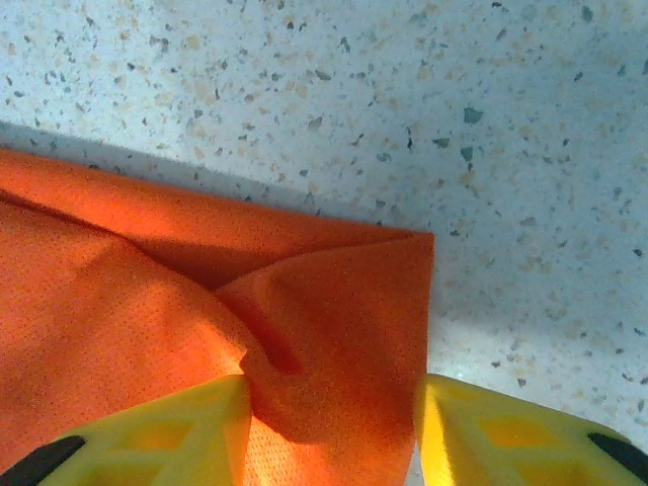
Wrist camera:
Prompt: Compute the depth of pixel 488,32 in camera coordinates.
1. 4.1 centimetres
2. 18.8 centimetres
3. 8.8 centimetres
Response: 3

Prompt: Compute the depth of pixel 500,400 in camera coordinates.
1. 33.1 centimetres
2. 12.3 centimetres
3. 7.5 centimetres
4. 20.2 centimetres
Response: 3

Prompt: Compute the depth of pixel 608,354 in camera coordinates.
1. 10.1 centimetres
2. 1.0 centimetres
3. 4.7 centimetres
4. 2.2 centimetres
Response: 1

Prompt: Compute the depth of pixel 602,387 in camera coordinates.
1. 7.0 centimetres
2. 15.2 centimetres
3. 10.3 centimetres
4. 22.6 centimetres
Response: 3

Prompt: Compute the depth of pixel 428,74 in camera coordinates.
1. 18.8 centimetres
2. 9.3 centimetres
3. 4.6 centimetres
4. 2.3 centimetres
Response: 2

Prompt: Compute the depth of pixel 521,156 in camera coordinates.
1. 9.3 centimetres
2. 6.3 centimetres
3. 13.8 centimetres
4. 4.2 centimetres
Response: 1

